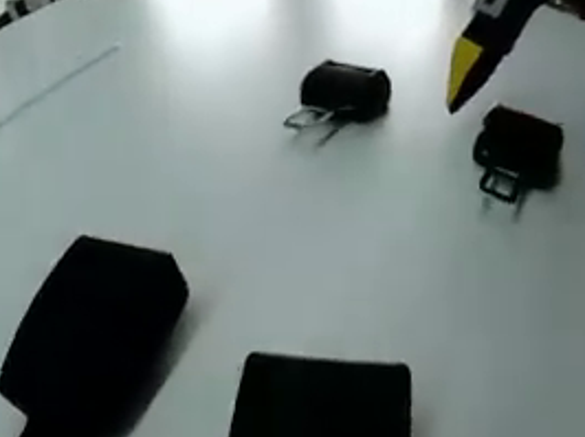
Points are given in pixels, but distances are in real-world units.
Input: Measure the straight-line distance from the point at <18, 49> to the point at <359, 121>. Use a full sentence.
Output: The point at <18, 49> and the point at <359, 121> sit about 592 mm from each other.
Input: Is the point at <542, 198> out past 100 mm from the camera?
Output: Yes
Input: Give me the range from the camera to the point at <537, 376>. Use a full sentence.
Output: Seen from the camera, the point at <537, 376> lies at a depth of 148 mm.
